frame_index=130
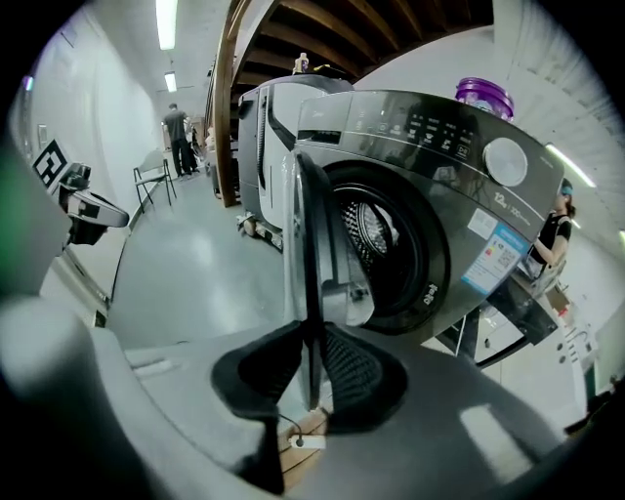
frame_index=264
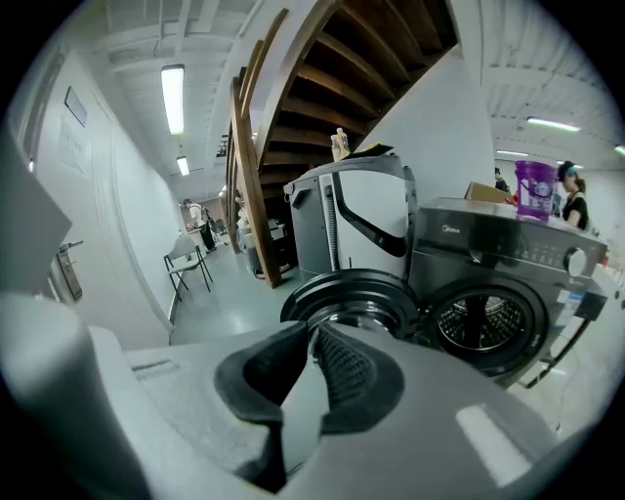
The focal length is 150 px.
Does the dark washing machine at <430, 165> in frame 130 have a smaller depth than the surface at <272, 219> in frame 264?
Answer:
yes
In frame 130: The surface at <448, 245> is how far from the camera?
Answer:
19.1 cm
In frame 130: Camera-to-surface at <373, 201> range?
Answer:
27.9 cm
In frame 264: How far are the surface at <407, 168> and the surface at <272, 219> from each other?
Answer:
158.6 cm
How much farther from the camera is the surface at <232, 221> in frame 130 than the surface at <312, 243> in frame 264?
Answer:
49.9 cm
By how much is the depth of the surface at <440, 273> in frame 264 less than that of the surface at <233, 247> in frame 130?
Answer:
73.3 cm
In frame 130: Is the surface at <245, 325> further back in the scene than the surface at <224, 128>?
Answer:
no
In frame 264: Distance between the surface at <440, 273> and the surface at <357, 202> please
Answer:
44.0 cm
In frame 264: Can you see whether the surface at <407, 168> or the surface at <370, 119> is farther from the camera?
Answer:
the surface at <370, 119>
